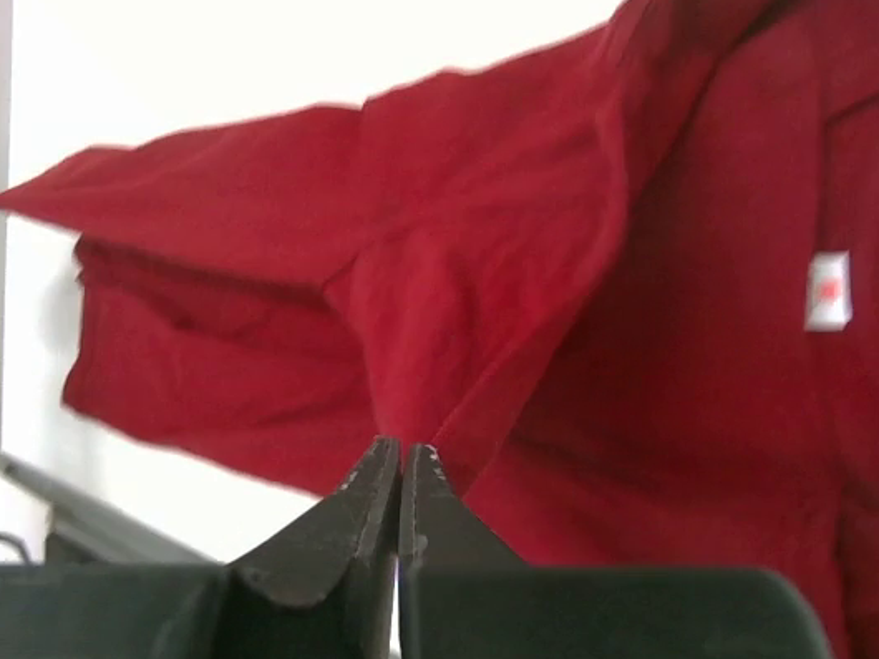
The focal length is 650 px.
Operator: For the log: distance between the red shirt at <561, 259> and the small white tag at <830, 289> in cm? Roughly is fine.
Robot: 11 centimeters.
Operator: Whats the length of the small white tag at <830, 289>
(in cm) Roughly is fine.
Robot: 3 centimeters.
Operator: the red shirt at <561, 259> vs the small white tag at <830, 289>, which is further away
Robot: The red shirt.
